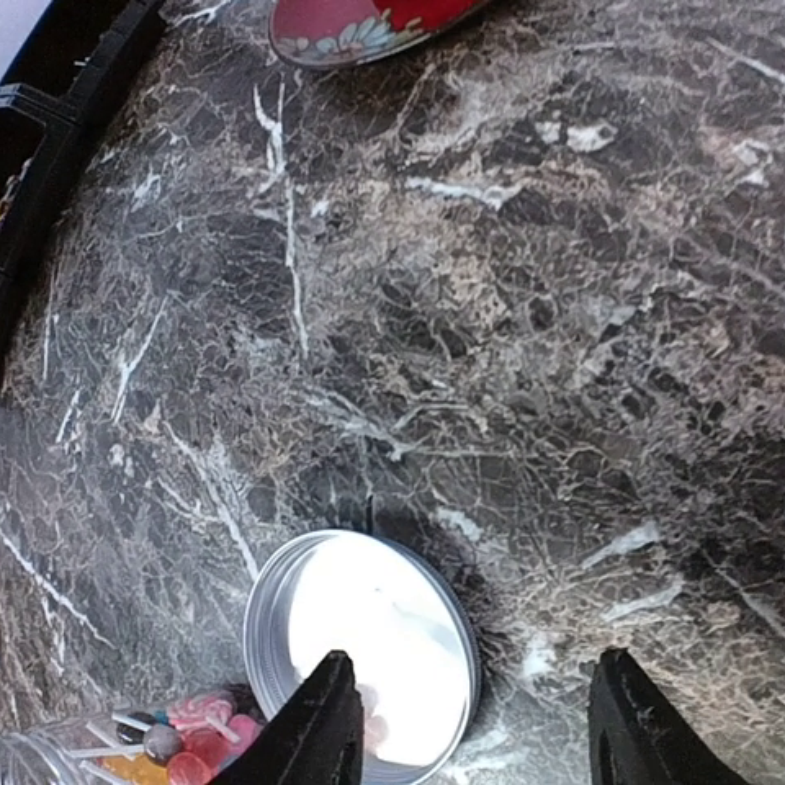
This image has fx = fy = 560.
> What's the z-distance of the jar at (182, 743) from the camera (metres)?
0.137
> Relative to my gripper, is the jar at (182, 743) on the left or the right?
left
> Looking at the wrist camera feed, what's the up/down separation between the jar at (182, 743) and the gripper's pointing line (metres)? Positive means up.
-0.072
